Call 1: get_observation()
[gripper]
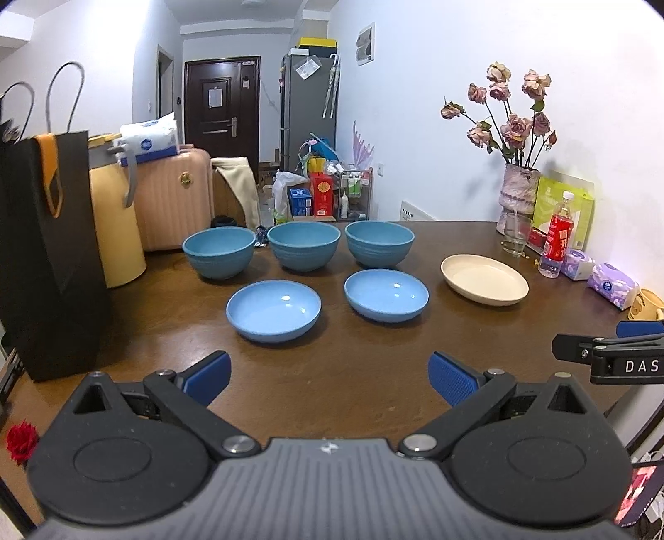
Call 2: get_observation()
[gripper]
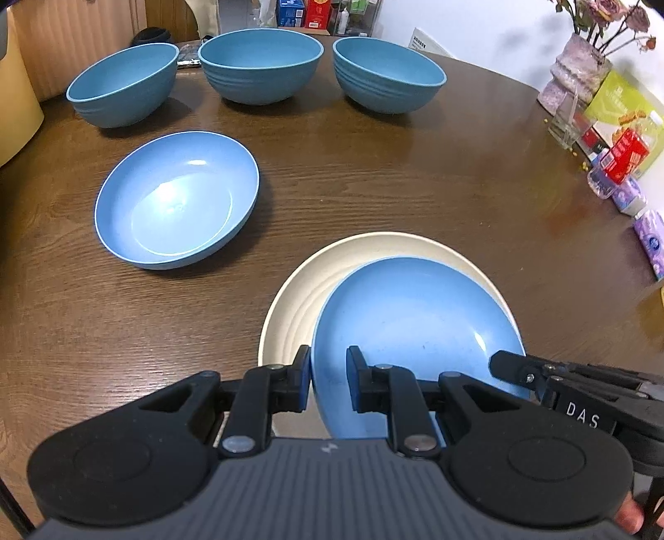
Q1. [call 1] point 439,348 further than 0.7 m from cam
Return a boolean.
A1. false

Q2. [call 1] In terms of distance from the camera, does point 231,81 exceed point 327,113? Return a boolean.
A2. true

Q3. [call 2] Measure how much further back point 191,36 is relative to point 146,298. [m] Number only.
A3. 0.29

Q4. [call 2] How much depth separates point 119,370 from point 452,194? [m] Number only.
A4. 0.14

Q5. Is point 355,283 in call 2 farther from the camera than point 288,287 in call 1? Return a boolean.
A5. false

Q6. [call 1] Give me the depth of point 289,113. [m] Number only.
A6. 2.97

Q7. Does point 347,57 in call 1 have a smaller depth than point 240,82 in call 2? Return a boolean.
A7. false

